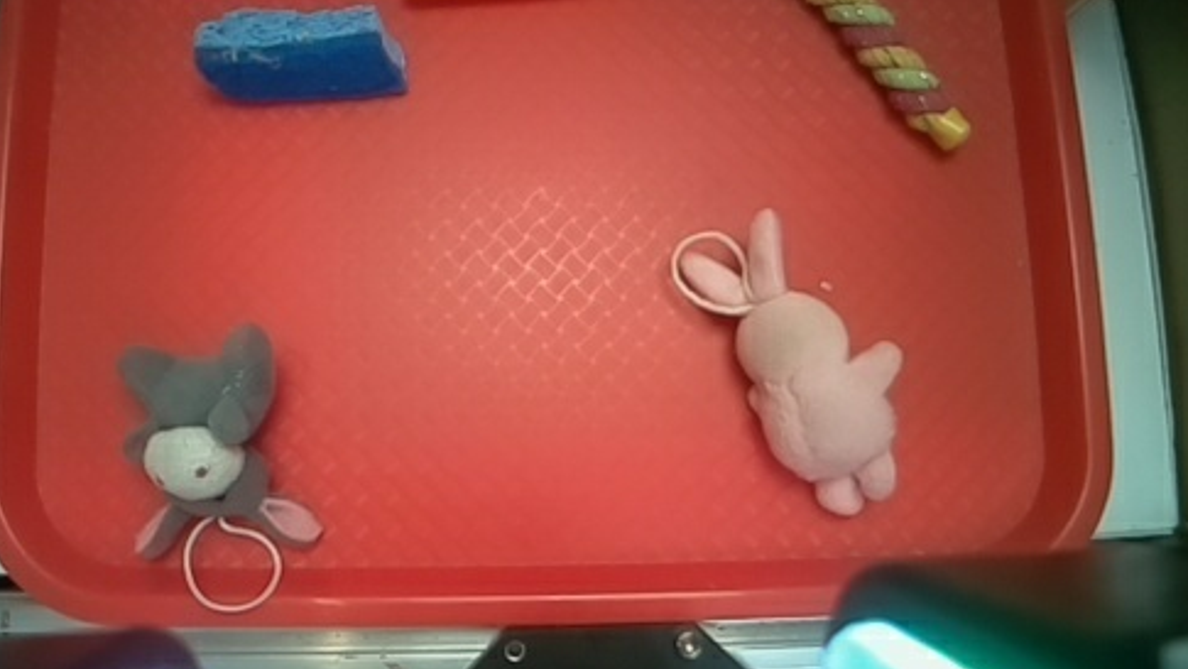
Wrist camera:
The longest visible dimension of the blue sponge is 2.9 in.
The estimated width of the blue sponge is 1.3 in.
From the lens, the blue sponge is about 11.0 in away.
